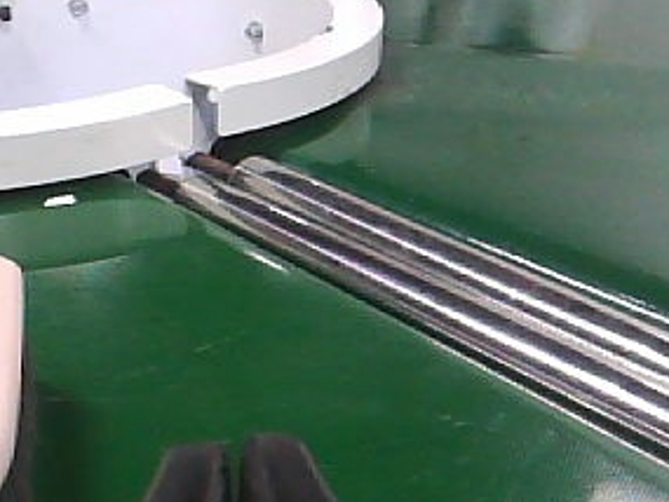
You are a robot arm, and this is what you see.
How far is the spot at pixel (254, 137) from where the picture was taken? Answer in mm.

About 751 mm from the camera.

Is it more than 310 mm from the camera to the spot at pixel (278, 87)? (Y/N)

Y

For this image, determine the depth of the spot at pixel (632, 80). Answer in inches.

Around 35.6 in.

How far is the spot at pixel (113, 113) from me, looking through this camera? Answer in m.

Approximately 0.649 m.

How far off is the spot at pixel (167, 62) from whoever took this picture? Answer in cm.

111.1 cm, roughly.

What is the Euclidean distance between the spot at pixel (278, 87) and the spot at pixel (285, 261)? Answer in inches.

Roughly 7.5 in in a straight line.

